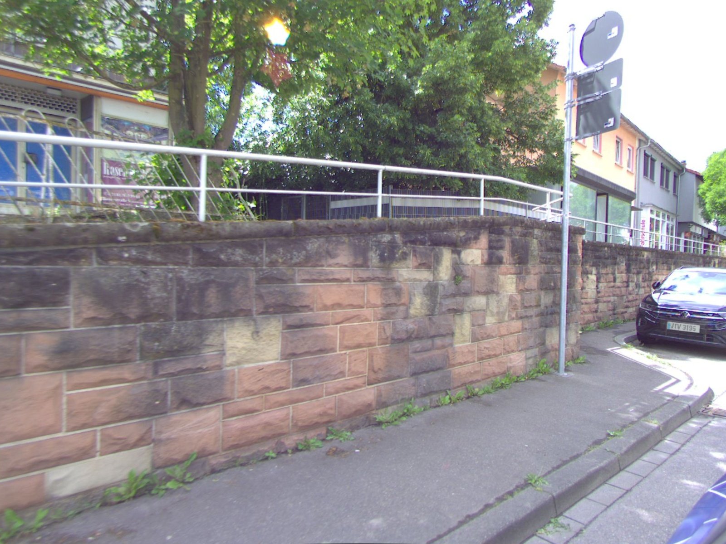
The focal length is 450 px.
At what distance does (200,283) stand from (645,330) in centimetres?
878

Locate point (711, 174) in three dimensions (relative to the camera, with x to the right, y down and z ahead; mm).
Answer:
(20875, -5638, 27019)

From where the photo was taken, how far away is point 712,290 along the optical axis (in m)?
8.69

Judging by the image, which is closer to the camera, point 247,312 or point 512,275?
point 247,312

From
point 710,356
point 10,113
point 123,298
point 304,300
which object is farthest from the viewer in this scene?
point 710,356

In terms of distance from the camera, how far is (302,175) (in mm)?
12044

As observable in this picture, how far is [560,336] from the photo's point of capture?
589 centimetres

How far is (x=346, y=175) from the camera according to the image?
1281 centimetres

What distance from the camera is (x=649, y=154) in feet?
80.6

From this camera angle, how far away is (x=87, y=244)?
2.35 m

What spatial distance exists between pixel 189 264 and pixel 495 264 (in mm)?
3292

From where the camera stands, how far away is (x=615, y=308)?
10.5m

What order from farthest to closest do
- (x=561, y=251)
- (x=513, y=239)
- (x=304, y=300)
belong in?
(x=561, y=251) > (x=513, y=239) > (x=304, y=300)

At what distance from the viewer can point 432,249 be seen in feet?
13.5

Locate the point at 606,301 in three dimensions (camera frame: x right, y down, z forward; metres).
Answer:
(5.53, 0.64, 10.24)

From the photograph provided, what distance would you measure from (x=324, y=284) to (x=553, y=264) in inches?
143

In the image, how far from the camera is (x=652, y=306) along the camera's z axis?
8.71m

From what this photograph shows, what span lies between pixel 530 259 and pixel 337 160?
2891 millimetres

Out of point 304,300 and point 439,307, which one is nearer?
point 304,300

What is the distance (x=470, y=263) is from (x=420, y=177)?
6.67 meters

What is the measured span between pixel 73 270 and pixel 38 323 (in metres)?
0.28

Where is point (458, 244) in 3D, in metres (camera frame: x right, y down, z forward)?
(0.93, -0.26, 4.39)

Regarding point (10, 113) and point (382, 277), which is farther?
point (10, 113)
